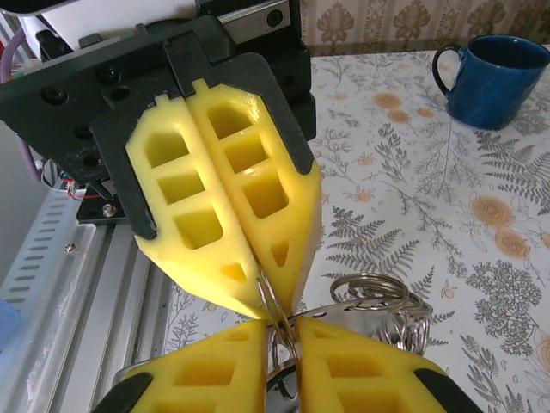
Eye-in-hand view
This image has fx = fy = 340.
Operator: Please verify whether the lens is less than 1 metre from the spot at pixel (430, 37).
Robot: Yes
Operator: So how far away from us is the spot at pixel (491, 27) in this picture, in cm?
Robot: The depth is 63.5 centimetres.
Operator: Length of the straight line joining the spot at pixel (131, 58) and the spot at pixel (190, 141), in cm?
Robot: I get 3.3 centimetres.
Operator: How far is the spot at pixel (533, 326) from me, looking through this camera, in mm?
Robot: I'd say 266 millimetres.
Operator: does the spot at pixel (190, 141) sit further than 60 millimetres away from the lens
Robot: Yes
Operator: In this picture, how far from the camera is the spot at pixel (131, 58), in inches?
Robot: Its depth is about 3.8 inches.
